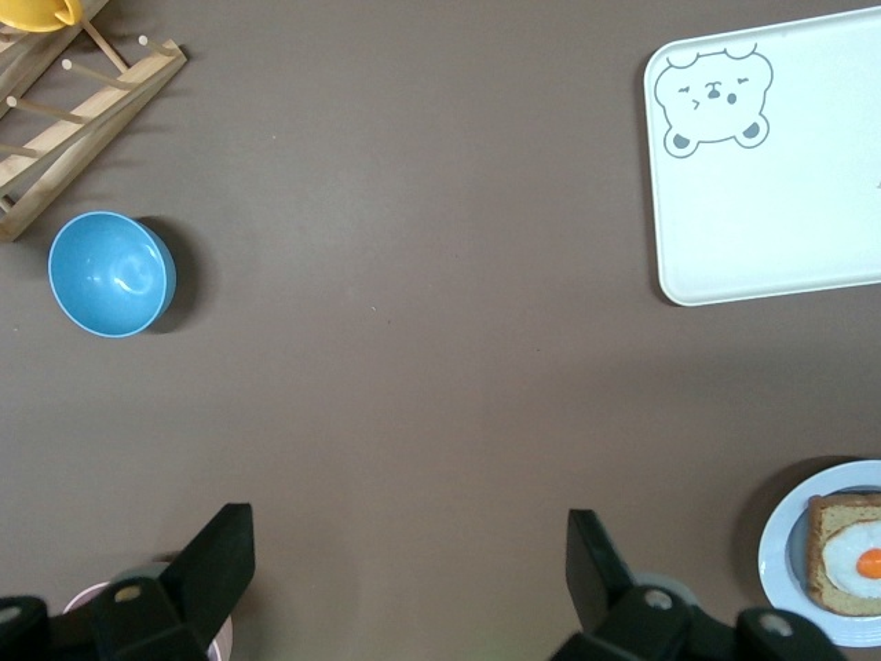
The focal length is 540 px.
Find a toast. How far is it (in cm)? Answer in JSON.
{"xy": [833, 512], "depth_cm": 55.4}
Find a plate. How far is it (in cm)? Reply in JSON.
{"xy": [785, 537], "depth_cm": 58.5}
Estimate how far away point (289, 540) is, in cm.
66.1
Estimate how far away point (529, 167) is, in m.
0.57
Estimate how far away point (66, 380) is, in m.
0.65
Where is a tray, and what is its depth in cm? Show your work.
Pixel: (763, 116)
Edges: (760, 28), (782, 294)
Size in pixels = √((782 - 760)² + (294 - 28)²) = 267 px
Real size ≈ 26.8 cm
Depth = focal length · real size / size in pixels = 540 · 26.8 / 267 = 54.2 cm
